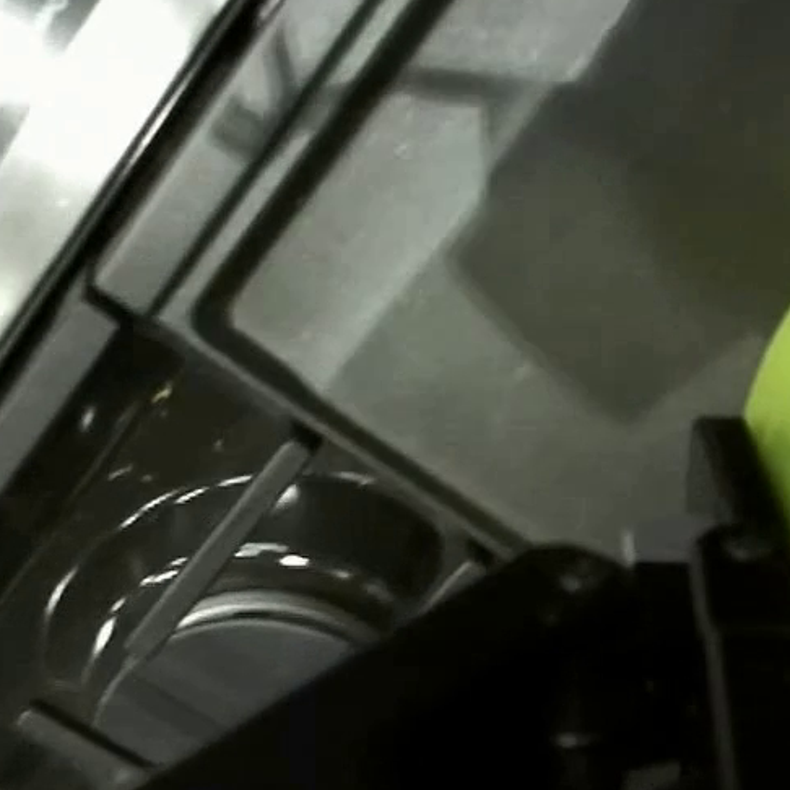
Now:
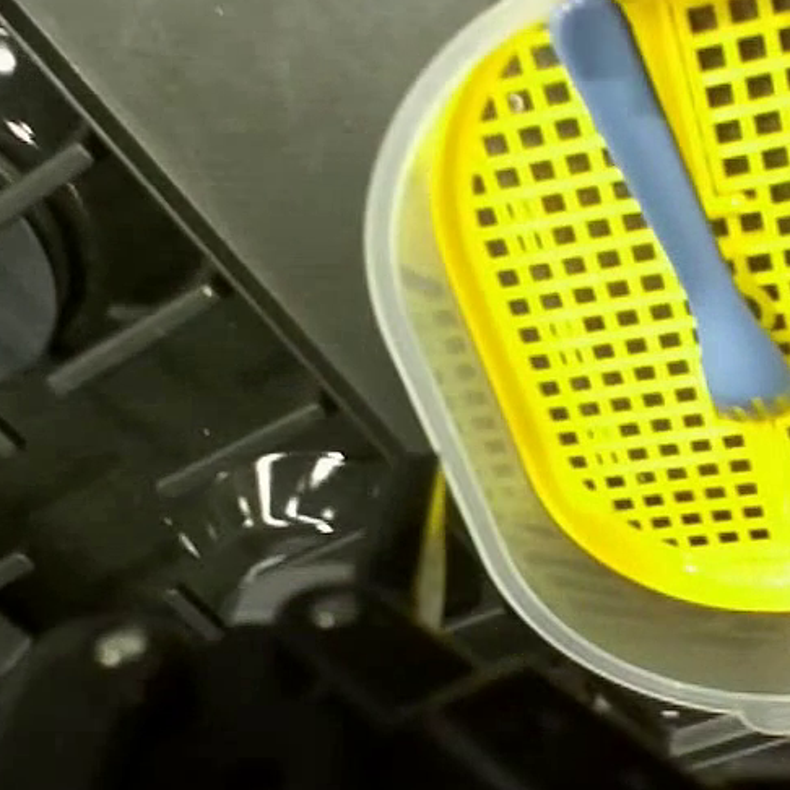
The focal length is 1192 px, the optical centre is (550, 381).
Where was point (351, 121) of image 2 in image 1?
hidden
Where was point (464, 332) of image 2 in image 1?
out of view
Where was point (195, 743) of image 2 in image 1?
on the gripper
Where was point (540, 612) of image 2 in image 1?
out of view
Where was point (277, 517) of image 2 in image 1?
out of view
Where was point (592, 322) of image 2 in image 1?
out of view
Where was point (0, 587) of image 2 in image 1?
out of view
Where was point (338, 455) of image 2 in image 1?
out of view
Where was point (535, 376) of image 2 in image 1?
out of view
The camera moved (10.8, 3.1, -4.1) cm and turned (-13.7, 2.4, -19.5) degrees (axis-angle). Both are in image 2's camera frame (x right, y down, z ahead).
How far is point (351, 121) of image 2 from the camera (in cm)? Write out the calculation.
In image 1: hidden, so can't triangulate
Depth ≈ 36.4 cm
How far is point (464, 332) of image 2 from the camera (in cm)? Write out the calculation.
In image 1: out of view, so can't triangulate
Depth ≈ 35.7 cm
